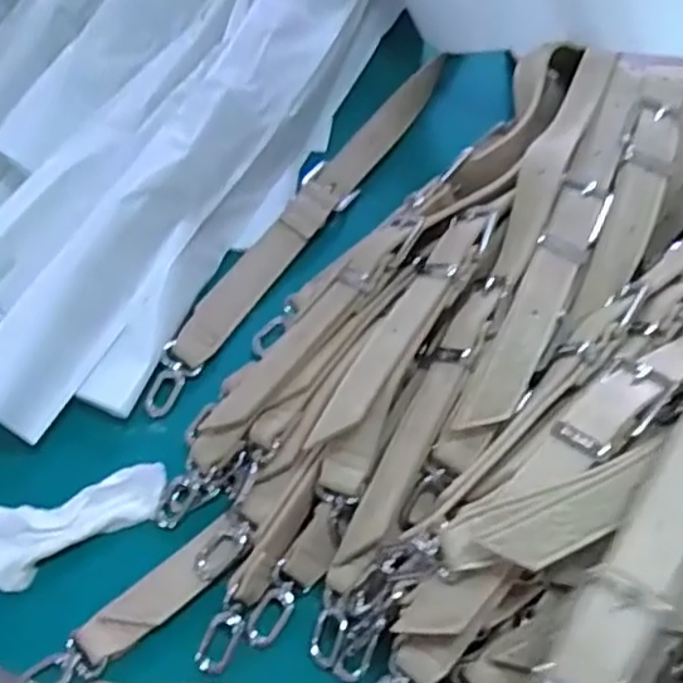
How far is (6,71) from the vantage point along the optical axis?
43.3cm

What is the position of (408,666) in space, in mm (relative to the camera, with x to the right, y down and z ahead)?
(30, 146, 342)

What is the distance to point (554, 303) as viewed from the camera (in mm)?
395

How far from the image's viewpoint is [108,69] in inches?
18.17

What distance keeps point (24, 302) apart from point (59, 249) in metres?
0.036

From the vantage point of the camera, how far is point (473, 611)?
32.8cm

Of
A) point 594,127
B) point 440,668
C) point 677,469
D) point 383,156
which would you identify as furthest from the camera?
point 383,156

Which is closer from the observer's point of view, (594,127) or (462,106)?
(594,127)

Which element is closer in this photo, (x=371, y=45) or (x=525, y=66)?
(x=525, y=66)

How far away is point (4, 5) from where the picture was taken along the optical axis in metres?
0.428

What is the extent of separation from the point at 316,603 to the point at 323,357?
126mm

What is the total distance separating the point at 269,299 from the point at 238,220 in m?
0.061

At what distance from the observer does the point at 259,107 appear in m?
0.498

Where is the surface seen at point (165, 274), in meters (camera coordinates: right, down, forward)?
(-0.107, -0.040, 0.467)

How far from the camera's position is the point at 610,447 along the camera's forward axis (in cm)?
33.1

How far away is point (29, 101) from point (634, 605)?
0.404m

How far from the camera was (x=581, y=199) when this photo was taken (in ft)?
1.391

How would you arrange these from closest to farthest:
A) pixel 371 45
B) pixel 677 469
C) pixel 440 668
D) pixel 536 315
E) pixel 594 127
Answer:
pixel 677 469 < pixel 440 668 < pixel 536 315 < pixel 594 127 < pixel 371 45

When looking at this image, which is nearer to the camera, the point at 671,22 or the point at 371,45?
the point at 671,22

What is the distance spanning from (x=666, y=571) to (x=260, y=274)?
299 millimetres

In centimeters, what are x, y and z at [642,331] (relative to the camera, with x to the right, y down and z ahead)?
(14.6, -0.5, 37.6)

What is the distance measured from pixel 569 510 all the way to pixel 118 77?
0.353 metres

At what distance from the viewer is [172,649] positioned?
377 mm
